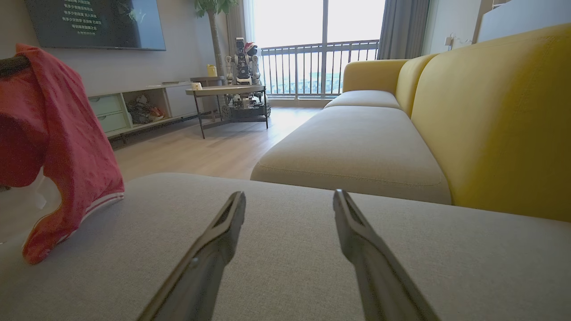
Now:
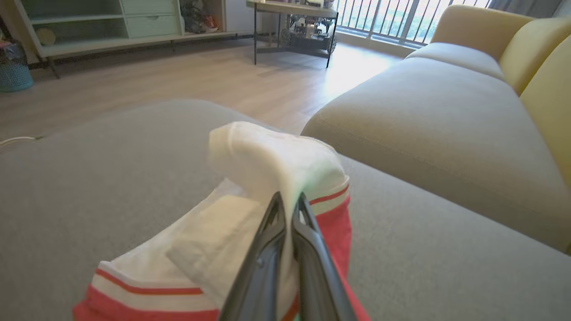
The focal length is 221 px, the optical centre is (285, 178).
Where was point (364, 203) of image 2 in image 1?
[284, 202]
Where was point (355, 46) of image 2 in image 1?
[287, 107]
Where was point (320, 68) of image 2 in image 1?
[261, 130]
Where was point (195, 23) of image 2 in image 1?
[141, 116]
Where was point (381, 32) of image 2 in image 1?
[304, 92]
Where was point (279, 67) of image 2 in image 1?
[226, 136]
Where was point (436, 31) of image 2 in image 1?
[343, 84]
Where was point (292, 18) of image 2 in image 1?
[228, 96]
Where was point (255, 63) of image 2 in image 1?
[203, 137]
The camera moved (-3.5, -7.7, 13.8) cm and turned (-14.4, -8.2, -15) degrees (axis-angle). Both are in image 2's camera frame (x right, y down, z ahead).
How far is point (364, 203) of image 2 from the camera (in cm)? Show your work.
Match in image 1: (284, 202)
Lens distortion: small
Corrected for the turn = (284, 202) rotated by (14.4, 8.2, 15) degrees = (317, 150)
Parallax in y = 150 - 203 = -53 px
Pixels from centre = 150 - 178 = -28 px
Depth = (focal length * move down - pixels from centre * move ahead) / parallax = (221 * (-7.7) - (-28) * 13.8) / (-53) = (-1701.7 - (-386.4)) / (-53) = -1315.3 / (-53) = 24.8 cm
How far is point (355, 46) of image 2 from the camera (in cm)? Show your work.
Match in image 1: (287, 107)
Lens distortion: small
Corrected for the turn = (287, 107) rotated by (14.4, 8.2, 15) degrees = (350, 45)
Parallax in x = 350 - 355 = -5 px, too small to triangulate
Depth ≈ 330.0 cm
